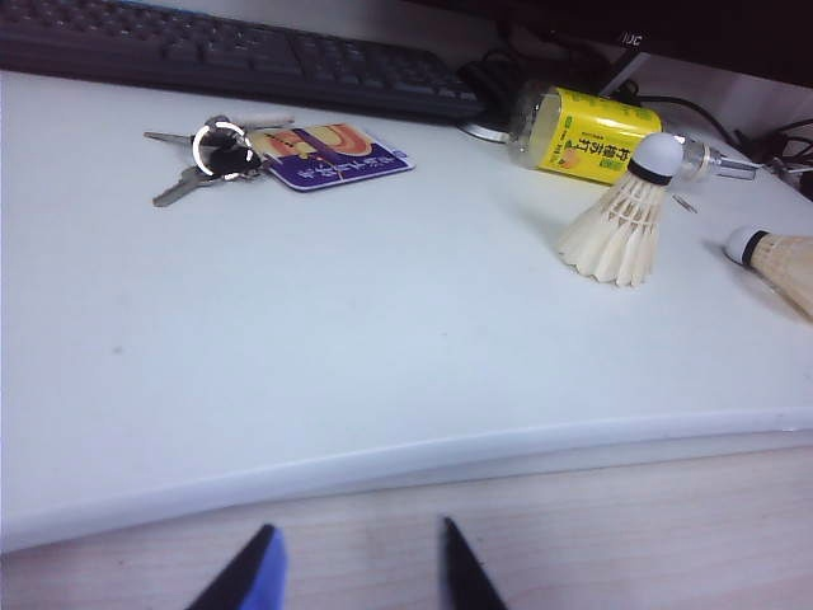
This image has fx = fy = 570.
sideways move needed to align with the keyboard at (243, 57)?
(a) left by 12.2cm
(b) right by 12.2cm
a
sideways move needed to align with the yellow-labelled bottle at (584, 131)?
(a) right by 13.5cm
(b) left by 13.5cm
a
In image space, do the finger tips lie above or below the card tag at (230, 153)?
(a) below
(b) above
a
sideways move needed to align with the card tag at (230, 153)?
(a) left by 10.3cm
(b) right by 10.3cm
a
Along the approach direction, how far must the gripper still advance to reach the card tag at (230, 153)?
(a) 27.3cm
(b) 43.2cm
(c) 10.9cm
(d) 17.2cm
a
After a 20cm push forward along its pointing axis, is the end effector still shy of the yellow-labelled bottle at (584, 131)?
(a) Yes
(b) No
a
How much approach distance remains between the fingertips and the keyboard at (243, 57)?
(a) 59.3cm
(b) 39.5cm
b
